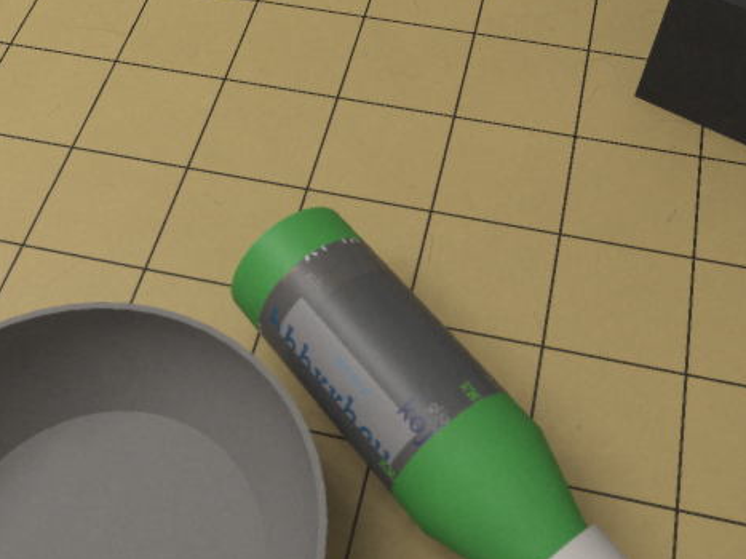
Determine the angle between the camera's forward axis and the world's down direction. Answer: 33 deg
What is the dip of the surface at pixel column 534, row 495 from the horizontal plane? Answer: 20 deg
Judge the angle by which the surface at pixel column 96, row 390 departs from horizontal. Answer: 49 deg
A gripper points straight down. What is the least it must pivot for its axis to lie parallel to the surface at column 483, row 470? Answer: 69 deg
